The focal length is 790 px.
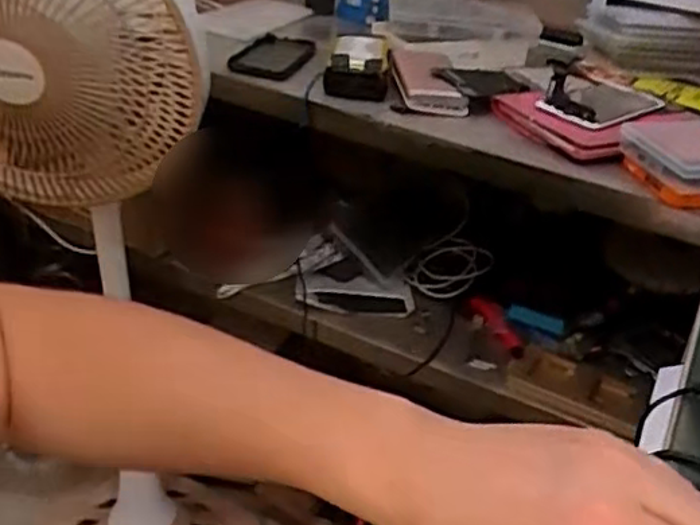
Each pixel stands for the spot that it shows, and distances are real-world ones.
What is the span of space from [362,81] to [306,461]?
1.803ft

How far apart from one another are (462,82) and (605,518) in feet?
2.087

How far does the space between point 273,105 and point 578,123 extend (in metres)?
0.308

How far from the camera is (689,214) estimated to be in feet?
2.187

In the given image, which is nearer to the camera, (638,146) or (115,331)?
(115,331)

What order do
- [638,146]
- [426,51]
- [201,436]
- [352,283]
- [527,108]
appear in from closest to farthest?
[201,436]
[638,146]
[527,108]
[426,51]
[352,283]

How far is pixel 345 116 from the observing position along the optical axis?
79.0cm

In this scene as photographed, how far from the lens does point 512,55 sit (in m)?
0.943

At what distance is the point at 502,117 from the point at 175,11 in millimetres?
327

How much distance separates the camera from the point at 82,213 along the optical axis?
1.055 metres

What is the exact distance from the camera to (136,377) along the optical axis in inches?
13.98

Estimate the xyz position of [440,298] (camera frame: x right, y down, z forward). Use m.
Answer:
(0.116, 0.045, 0.993)

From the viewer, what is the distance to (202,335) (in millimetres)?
370

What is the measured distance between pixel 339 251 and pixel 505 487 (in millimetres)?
724

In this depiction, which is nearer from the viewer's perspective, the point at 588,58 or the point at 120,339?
the point at 120,339

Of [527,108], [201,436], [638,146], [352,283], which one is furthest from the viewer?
[352,283]

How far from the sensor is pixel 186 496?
130.8 cm

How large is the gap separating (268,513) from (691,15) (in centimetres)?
96.9

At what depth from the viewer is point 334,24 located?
101.7cm

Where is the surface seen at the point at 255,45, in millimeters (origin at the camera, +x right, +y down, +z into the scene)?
(-107, -250, 918)

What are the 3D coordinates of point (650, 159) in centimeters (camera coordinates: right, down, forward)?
(26.5, -9.1, 67.1)

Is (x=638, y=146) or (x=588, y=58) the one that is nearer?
(x=638, y=146)

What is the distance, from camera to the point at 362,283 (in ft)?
3.227
